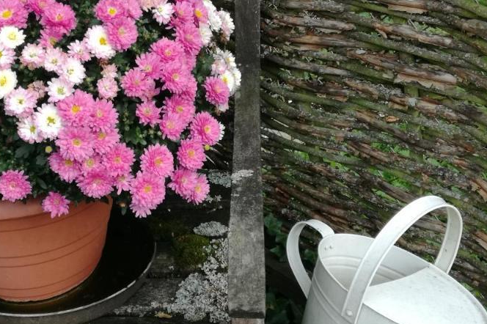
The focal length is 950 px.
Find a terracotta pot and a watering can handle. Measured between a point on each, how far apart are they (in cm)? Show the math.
Terracotta pot: pixel (20, 242), depth ~ 118.1 cm
Watering can handle: pixel (391, 240), depth ~ 116.8 cm
Offset in the image plane ~ 45.7 cm
Depth offset = 118.1 - 116.8 = 1.3 cm
Distance = sqrt(offset in the image plane**2 + depth offset**2) = sqrt(45.7**2 + 1.3**2) = 45.7 cm
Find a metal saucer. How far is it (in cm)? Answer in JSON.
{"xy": [75, 301], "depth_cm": 126.0}
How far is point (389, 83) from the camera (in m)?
1.49
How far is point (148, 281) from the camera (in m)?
1.35
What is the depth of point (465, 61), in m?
1.36
